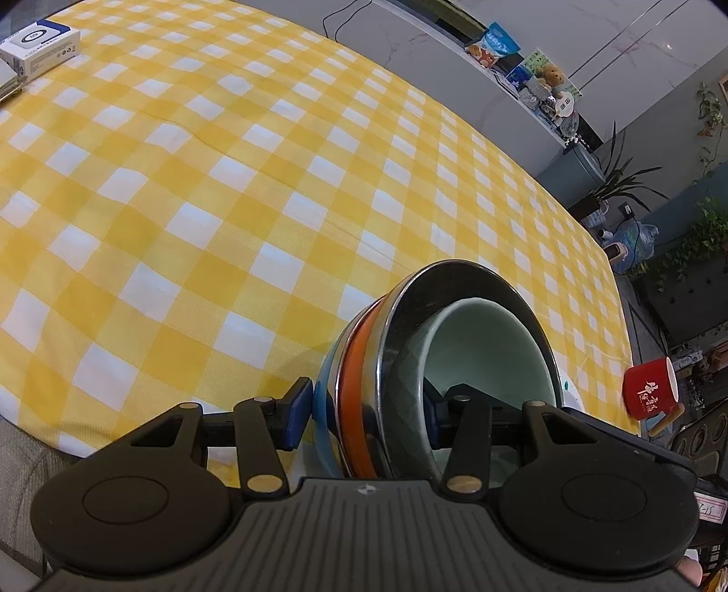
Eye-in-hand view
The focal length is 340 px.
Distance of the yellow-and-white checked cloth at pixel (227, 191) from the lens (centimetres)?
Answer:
Roughly 20.4 centimetres.
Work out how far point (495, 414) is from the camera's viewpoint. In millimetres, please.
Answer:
97 millimetres, roughly.
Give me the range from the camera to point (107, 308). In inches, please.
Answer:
The depth is 5.5 inches.
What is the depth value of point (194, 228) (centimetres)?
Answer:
Roughly 18.3 centimetres from the viewpoint.
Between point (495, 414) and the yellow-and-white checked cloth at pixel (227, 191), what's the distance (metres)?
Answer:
Approximately 0.202 metres.
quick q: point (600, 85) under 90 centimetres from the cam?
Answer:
no
